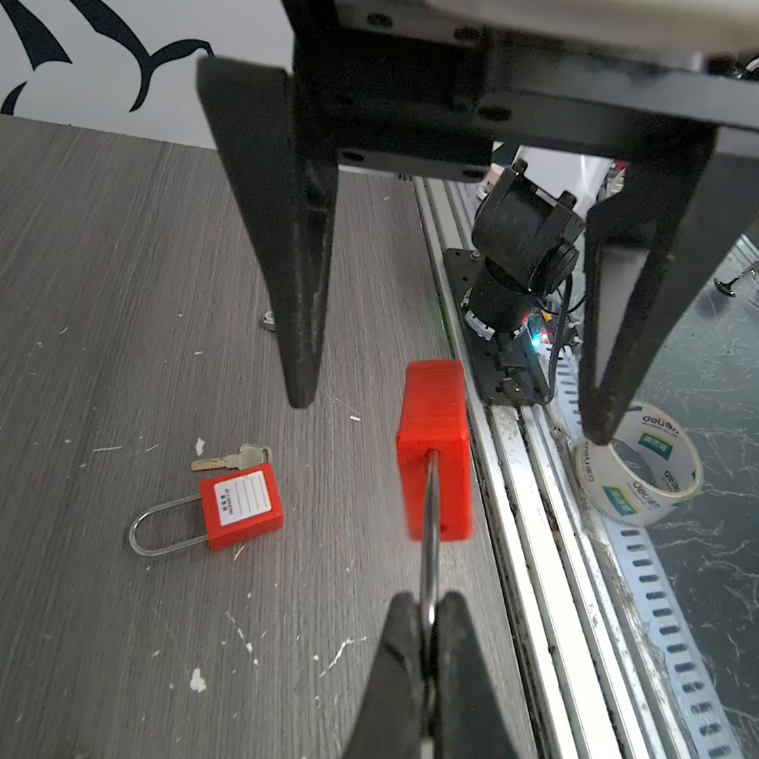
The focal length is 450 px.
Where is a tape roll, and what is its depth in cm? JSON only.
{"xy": [626, 497], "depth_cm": 35.2}
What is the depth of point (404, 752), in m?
0.058
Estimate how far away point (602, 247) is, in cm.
14.5
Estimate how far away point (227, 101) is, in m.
0.094
